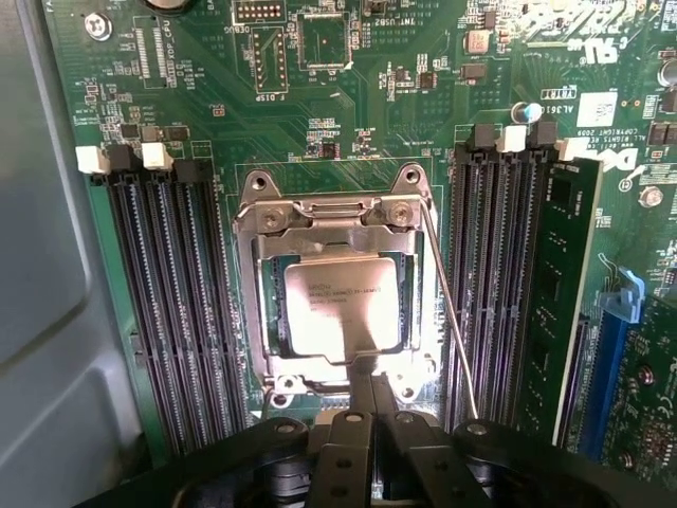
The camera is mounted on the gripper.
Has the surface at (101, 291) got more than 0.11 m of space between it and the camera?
Yep
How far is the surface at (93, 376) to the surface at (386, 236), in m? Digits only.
0.126
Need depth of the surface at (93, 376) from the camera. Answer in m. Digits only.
0.161
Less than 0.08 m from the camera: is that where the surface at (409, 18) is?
Nope
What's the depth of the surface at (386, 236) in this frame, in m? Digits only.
0.154
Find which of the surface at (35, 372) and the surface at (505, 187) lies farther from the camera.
surface at (505, 187)
